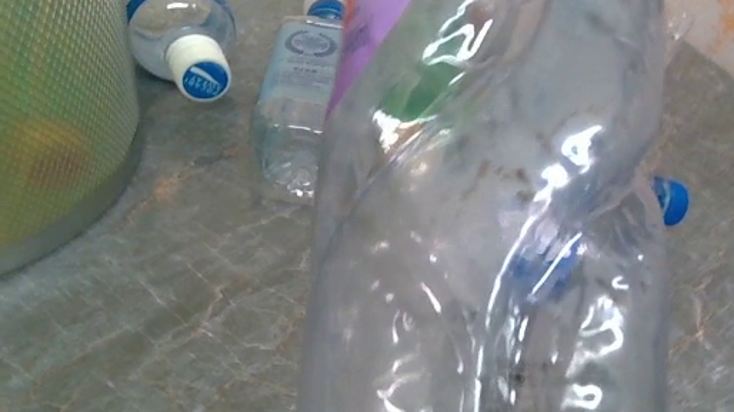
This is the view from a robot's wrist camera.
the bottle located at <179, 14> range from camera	12 in
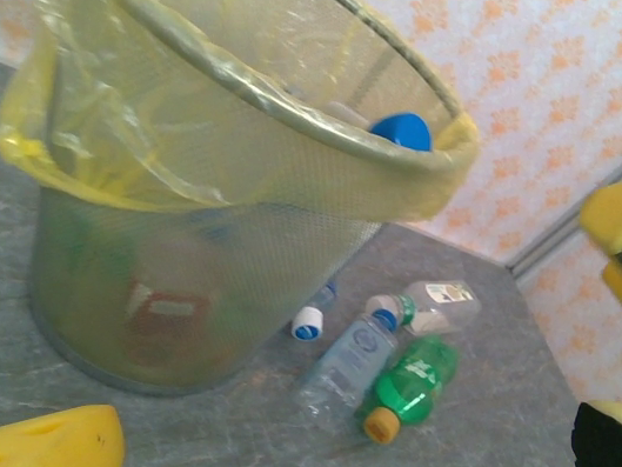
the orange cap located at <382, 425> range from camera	17 in
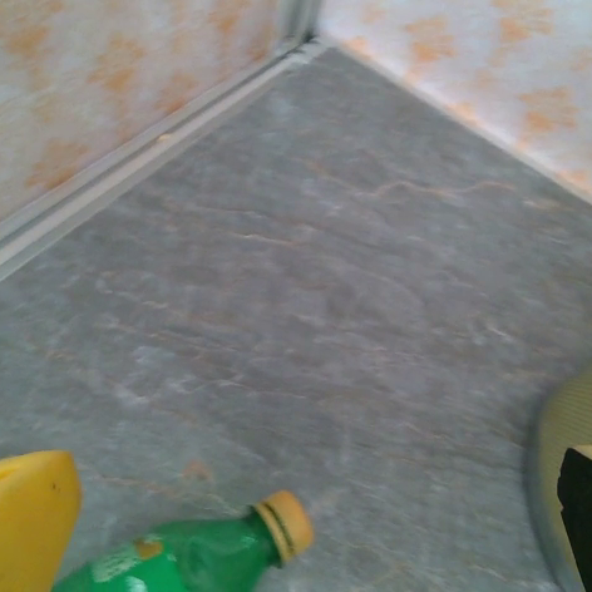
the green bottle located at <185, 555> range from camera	8 in
